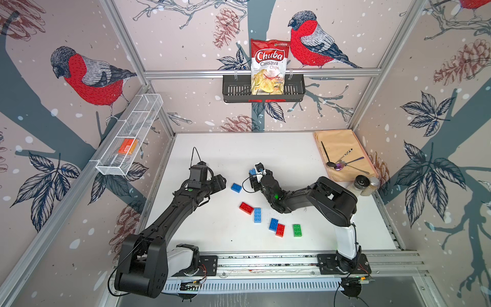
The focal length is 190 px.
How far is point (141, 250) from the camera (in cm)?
44.7
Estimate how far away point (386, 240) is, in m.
0.823
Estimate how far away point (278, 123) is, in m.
1.241
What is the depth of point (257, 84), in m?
0.886
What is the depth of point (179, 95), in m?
1.077
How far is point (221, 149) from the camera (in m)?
1.147
